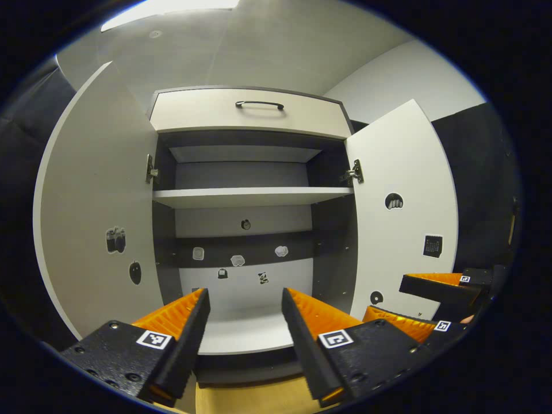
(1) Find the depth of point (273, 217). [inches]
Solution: Around 21.2 in.
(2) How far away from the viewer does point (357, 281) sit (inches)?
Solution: Around 13.5 in.
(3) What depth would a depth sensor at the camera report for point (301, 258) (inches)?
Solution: Around 21.2 in.
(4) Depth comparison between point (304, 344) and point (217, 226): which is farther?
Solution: Point (217, 226).
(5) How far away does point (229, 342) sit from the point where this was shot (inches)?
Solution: Around 13.6 in.
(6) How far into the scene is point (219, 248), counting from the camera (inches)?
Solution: Around 18.8 in.
